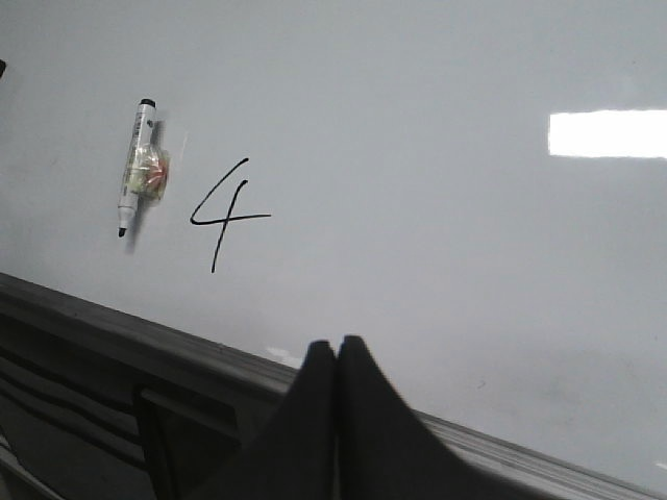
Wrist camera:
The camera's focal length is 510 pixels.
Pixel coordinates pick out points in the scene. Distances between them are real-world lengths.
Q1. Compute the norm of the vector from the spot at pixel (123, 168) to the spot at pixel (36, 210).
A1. about 12.5 cm

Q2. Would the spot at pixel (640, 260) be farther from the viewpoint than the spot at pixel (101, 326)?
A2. no

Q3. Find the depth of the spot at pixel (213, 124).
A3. about 45.1 cm

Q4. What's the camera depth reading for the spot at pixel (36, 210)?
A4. about 53.9 cm

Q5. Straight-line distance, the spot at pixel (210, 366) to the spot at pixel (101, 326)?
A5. about 12.6 cm

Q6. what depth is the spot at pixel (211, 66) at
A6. about 47.6 cm

